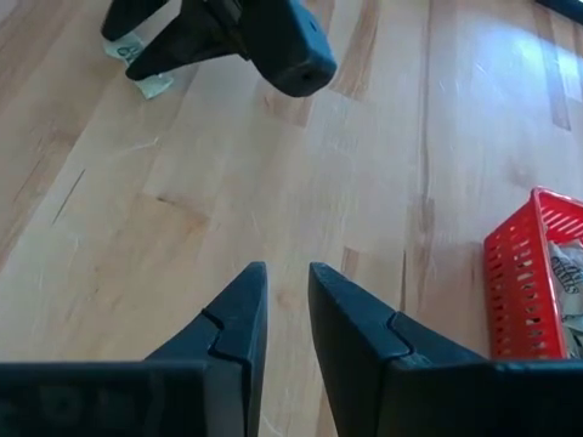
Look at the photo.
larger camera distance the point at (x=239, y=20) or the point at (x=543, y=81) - the point at (x=543, y=81)
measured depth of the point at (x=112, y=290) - 20 cm
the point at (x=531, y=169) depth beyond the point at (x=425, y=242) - 8 cm
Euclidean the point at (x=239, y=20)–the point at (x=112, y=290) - 15 cm
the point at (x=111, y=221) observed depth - 21 cm
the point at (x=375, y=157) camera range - 30 cm
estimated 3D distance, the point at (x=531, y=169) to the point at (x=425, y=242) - 15 cm
